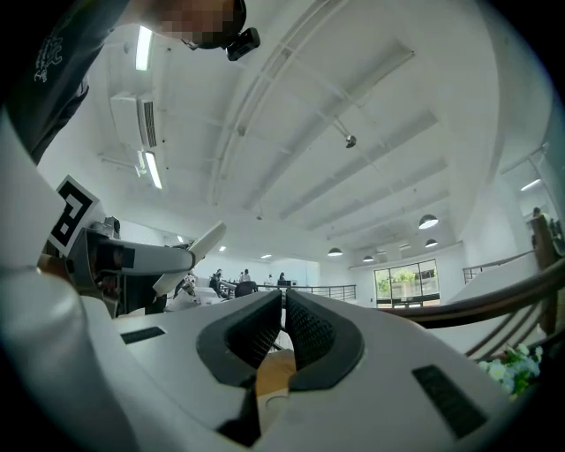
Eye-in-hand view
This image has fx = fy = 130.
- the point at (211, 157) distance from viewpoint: 260 centimeters.
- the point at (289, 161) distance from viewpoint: 280 centimeters.
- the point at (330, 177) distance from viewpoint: 337 centimeters.
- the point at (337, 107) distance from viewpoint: 172 centimeters.
